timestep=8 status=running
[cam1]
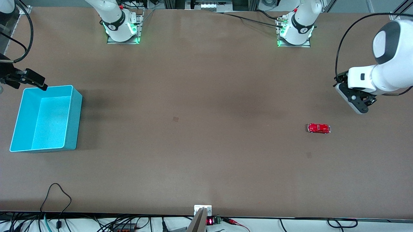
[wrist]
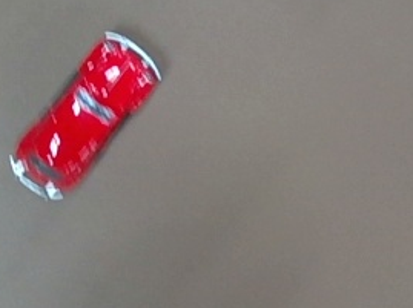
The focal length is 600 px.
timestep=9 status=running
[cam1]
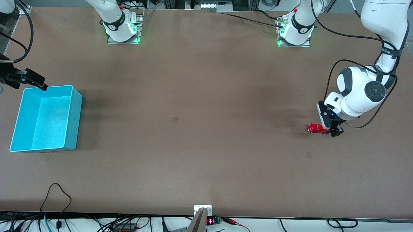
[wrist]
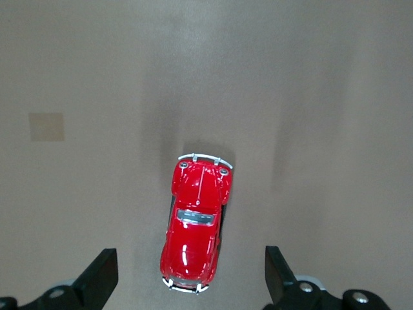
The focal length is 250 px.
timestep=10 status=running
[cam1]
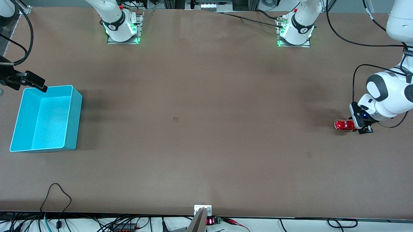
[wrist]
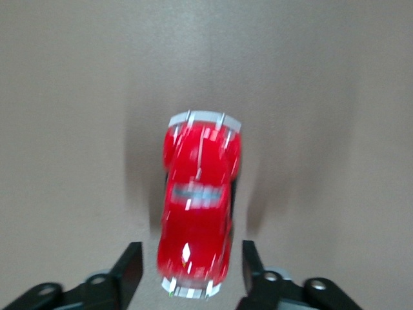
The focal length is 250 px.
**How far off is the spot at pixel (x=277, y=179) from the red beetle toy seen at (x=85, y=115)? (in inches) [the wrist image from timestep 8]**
5.5 inches

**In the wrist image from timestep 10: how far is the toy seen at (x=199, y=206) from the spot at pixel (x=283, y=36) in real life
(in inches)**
4.3 inches

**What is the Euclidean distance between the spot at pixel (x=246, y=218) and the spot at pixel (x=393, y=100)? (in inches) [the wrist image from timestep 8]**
5.3 inches

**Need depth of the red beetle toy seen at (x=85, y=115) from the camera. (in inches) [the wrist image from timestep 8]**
15.2 inches

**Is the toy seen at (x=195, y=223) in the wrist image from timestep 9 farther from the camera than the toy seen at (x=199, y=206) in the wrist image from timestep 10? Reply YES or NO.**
YES

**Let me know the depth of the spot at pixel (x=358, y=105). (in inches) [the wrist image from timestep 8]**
16.2 inches

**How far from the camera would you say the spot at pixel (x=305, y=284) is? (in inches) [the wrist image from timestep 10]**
4.1 inches

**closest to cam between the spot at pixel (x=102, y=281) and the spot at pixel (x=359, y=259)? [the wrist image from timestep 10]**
the spot at pixel (x=102, y=281)

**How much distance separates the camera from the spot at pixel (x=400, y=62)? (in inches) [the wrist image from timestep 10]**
5.8 inches

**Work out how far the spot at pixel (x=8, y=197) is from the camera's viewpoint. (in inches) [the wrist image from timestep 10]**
6.6 inches

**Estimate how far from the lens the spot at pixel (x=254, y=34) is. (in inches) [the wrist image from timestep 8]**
15.6 inches

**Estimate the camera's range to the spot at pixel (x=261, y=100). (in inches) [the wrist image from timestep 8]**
16.0 inches

